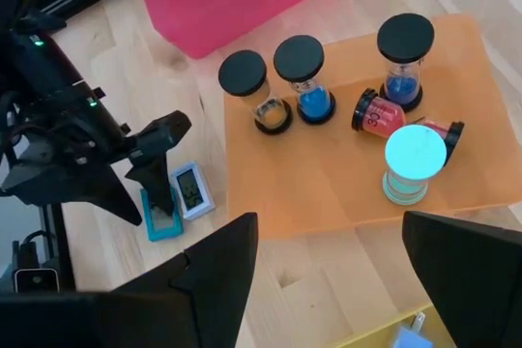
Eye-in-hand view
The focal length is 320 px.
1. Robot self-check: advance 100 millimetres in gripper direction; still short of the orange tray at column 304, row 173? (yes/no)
Yes.
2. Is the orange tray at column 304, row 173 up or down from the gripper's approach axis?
Down.
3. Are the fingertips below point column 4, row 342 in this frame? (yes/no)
No.
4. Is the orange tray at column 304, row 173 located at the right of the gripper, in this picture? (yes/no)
No.
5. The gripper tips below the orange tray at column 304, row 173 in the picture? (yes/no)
Yes.
